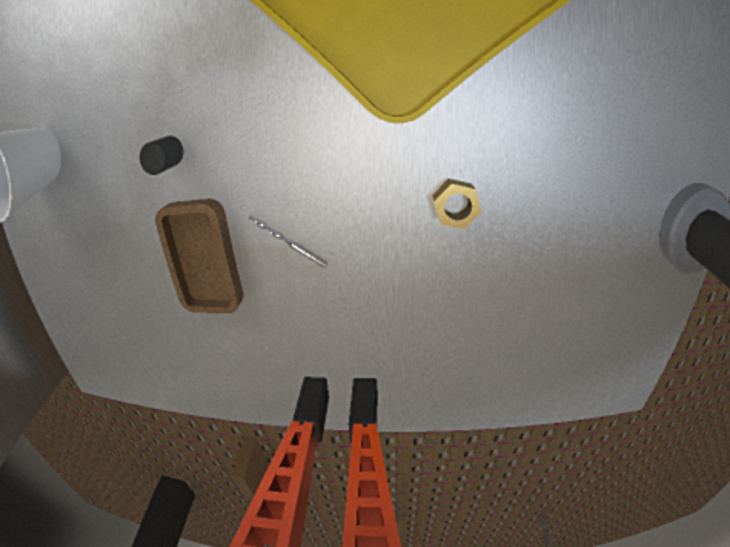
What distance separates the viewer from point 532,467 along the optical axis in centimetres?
201.5

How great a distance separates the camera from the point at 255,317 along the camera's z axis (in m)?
0.35

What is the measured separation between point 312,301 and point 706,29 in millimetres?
444

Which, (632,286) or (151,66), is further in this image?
(632,286)

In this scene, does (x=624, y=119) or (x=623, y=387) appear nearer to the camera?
(x=624, y=119)

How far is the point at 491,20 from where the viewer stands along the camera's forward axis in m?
0.20

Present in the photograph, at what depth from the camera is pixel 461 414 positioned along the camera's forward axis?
0.39 meters

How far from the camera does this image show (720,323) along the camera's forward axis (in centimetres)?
137.1

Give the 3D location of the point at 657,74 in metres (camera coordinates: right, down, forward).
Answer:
(0.233, -0.163, 0.200)

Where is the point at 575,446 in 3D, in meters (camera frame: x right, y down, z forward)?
(1.322, 1.104, 1.892)

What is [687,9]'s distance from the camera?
163 millimetres

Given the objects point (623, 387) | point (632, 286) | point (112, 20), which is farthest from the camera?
point (623, 387)

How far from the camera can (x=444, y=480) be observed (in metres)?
2.10

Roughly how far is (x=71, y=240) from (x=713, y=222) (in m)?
0.64

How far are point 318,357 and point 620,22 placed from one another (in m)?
0.41

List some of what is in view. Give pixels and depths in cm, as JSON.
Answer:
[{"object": "nut", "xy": [461, 215], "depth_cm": 27.0}, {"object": "tray", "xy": [200, 255], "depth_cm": 31.4}, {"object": "cup", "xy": [23, 165], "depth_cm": 22.1}, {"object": "cylinder", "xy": [160, 154], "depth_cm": 24.2}]

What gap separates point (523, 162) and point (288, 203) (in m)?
0.19

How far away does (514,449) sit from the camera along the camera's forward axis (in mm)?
1906
